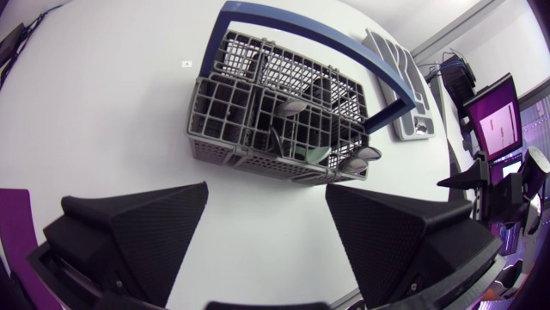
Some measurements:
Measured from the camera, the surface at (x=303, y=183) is 0.314 m away.
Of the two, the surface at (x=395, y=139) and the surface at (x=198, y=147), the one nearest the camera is the surface at (x=198, y=147).
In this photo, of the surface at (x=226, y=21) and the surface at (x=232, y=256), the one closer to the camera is the surface at (x=226, y=21).
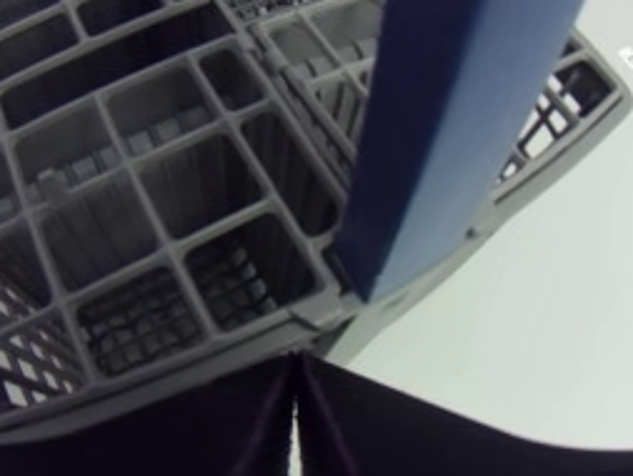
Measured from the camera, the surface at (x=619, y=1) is 0.314 m away.
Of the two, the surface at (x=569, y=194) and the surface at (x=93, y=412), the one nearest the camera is the surface at (x=93, y=412).
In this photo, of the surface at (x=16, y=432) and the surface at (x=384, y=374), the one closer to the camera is the surface at (x=16, y=432).
